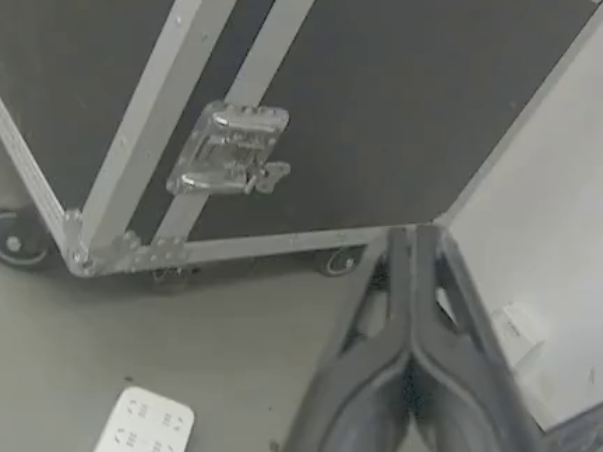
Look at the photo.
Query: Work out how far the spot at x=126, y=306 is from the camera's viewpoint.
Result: 109.4 centimeters
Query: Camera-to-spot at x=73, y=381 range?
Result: 94.4 centimeters
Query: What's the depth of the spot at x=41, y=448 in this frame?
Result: 84.7 centimeters
